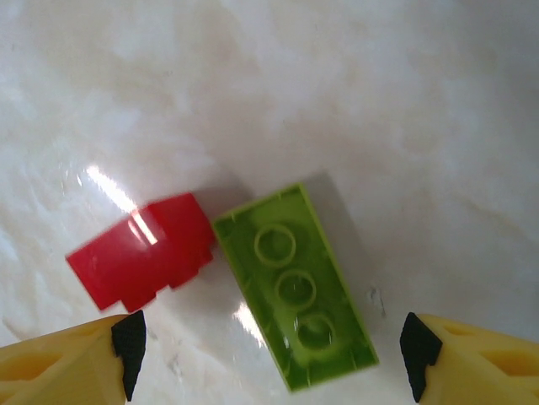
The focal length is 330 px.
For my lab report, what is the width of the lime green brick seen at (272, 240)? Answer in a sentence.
The span of the lime green brick seen at (272, 240) from edge to edge is 3.2 cm.
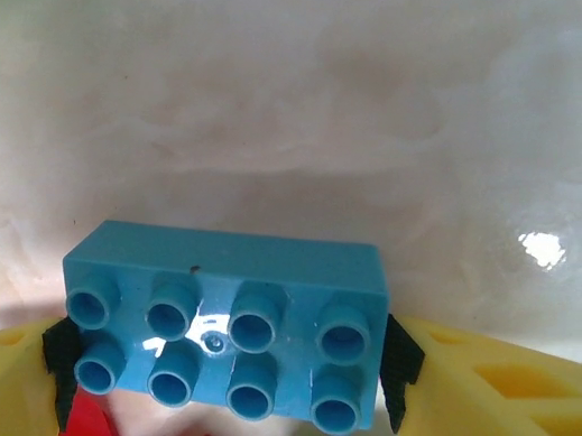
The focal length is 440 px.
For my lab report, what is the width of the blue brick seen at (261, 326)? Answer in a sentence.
The span of the blue brick seen at (261, 326) from edge to edge is 3.5 cm.
